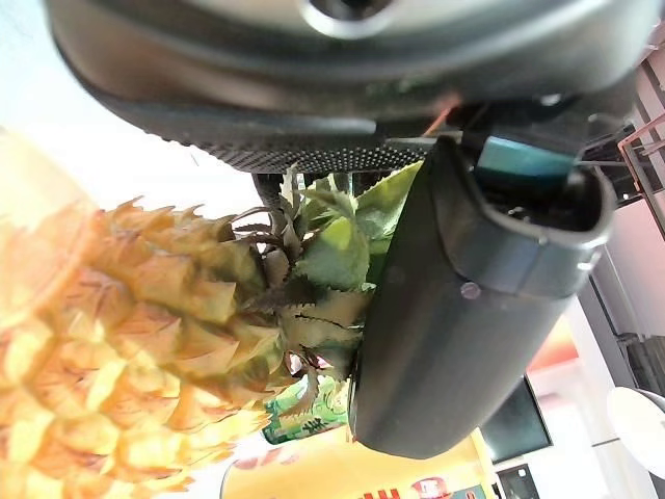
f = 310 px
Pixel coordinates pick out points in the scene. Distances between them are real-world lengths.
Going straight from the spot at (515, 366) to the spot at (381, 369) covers 1.1in.
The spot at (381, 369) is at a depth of 2.9in.
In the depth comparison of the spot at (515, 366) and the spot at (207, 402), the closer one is the spot at (515, 366).
